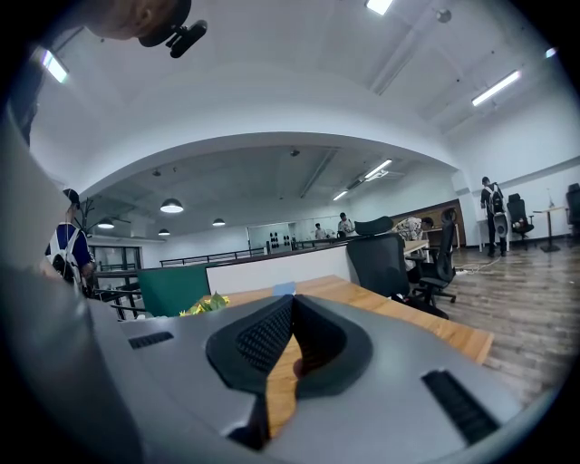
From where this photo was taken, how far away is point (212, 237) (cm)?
Around 526.0 centimeters.
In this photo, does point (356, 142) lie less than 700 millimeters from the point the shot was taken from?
nope
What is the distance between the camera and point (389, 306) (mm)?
Estimated at 439 millimeters.
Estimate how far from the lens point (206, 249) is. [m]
That's 5.163 meters.
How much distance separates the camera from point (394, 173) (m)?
Looks like 3.860 meters.
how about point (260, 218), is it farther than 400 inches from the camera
nope
